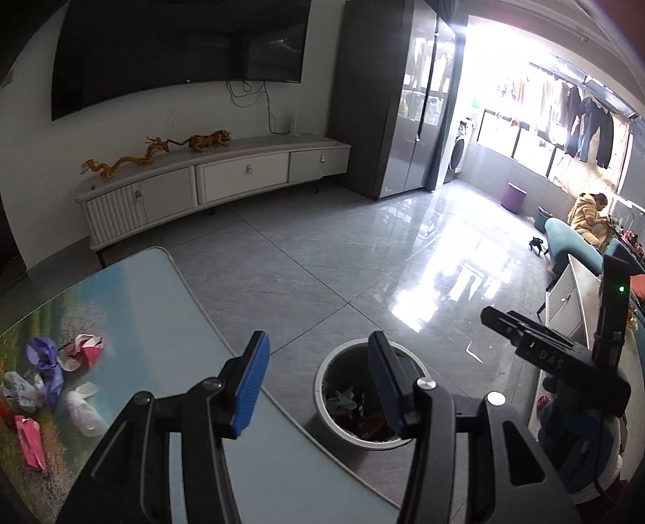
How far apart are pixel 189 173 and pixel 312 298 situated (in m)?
0.863

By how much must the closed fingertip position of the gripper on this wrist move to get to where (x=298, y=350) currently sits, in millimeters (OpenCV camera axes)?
(-67, 224, 661)

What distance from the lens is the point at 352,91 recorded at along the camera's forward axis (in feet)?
5.004

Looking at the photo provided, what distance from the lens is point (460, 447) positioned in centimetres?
54.6

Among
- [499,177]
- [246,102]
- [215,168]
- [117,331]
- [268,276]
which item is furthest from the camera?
[499,177]

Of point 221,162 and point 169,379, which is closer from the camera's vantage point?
point 169,379

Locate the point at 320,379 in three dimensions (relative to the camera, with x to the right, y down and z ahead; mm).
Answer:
(2, 204, 440)

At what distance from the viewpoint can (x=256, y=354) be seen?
0.325 ft

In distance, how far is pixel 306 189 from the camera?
72.78 inches

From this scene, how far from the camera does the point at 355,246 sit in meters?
1.318

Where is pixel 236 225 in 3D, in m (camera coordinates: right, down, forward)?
(-0.465, -0.258, 1.324)

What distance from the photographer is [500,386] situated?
71.4cm

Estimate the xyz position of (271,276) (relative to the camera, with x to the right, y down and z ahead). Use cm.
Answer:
(-20.4, 2.1, 104.9)

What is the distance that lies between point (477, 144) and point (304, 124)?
2.850 meters

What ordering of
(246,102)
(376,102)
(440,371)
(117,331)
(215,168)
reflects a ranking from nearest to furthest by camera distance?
(117,331) → (440,371) → (215,168) → (246,102) → (376,102)

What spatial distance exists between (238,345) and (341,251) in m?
0.719

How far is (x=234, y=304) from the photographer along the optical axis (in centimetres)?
89.9

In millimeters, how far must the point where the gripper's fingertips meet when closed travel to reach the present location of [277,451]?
141

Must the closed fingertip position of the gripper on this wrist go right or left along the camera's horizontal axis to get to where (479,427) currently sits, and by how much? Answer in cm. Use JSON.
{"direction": "right", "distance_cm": 5.4}

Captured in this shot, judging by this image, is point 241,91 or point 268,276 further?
point 241,91

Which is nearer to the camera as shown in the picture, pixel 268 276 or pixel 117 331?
pixel 117 331

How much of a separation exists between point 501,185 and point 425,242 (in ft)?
8.744

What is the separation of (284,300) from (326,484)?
31.92 inches

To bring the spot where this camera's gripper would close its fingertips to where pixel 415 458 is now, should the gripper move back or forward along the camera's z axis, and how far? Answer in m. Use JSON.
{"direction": "back", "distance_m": 0.081}

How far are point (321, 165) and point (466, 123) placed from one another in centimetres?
248.2

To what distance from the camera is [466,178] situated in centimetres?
317.4

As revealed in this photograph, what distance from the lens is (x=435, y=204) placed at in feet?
6.825
